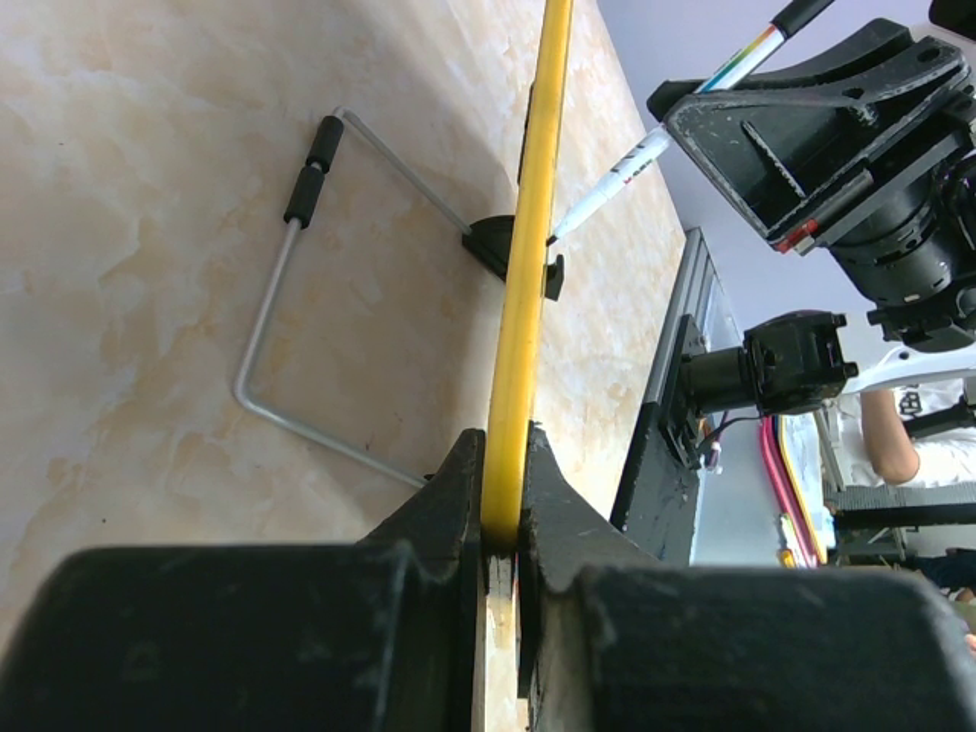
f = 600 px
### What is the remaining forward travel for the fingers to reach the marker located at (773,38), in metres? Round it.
About 0.17 m

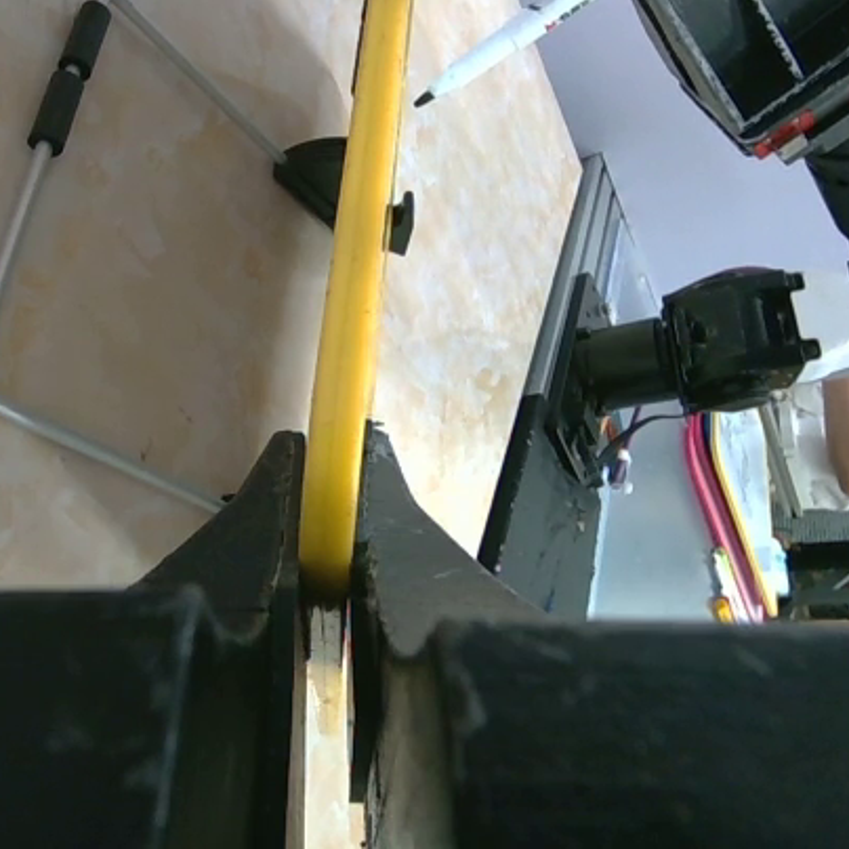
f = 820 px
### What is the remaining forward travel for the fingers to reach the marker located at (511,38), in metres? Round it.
About 0.16 m

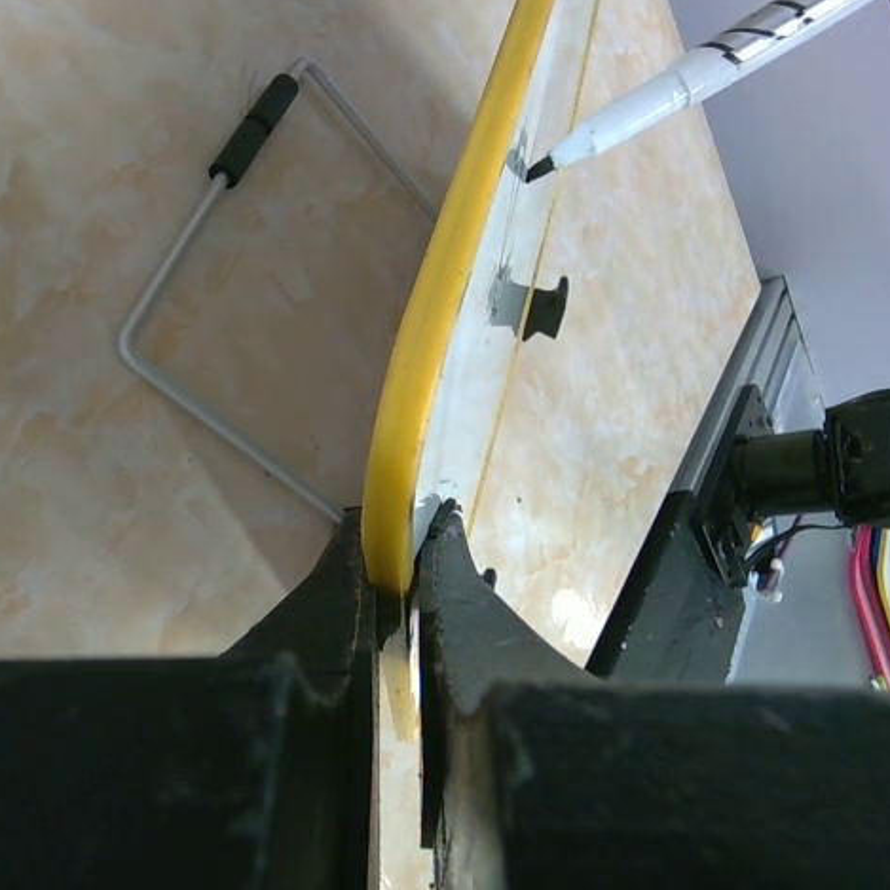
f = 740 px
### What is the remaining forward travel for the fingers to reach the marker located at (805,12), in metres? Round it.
About 0.08 m

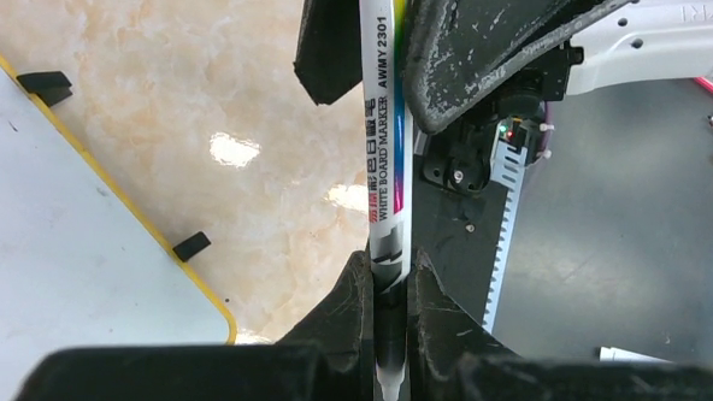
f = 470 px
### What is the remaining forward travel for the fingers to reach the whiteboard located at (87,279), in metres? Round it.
About 0.07 m

